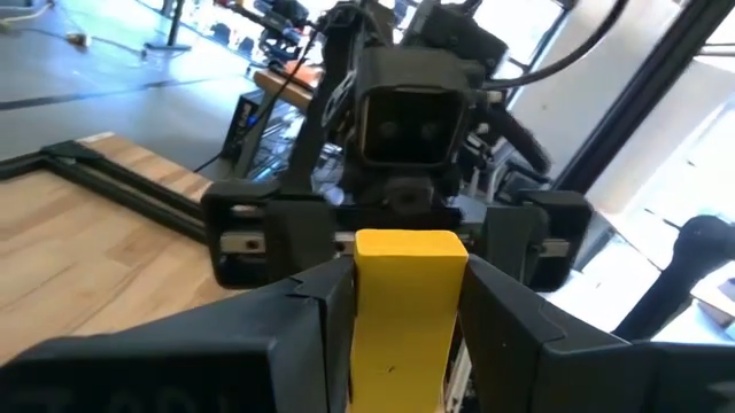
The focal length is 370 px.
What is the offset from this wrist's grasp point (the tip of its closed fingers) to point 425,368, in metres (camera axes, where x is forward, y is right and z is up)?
(0.001, 0.006, -0.028)

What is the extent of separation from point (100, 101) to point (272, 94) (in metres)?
1.642

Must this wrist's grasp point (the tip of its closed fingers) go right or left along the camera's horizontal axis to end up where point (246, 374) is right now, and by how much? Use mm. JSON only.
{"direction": "left", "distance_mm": 22}

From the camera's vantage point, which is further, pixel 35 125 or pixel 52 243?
pixel 35 125

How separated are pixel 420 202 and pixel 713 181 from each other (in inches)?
183.42

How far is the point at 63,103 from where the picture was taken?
7.810ft

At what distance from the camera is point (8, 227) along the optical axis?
47.5 cm

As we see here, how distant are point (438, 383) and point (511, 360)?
0.166ft

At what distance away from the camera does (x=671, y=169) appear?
367.4cm

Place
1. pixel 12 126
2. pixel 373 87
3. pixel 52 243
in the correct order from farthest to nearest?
pixel 12 126 → pixel 52 243 → pixel 373 87

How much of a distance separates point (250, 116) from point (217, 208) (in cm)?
260.0

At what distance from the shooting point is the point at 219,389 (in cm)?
3.6

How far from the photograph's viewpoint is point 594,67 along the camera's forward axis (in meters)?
4.116

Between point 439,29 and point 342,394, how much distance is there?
0.649 feet

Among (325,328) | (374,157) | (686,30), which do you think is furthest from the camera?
(686,30)

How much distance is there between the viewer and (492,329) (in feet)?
0.254

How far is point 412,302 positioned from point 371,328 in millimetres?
14

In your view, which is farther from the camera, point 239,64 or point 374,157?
point 239,64

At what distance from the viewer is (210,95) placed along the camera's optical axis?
3669mm

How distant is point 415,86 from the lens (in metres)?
0.157

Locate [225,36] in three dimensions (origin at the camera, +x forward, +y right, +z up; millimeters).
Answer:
(4431, -1745, 2095)

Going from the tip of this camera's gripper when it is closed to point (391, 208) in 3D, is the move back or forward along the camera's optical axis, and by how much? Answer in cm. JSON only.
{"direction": "forward", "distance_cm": 7.2}

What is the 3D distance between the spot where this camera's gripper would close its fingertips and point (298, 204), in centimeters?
6.5

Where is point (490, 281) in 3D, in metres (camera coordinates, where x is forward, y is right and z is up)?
(0.085, 0.028, -0.016)

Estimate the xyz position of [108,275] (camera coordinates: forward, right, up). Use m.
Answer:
(0.483, -0.344, -0.086)

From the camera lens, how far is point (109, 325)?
430mm

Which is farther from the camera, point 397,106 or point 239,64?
point 239,64
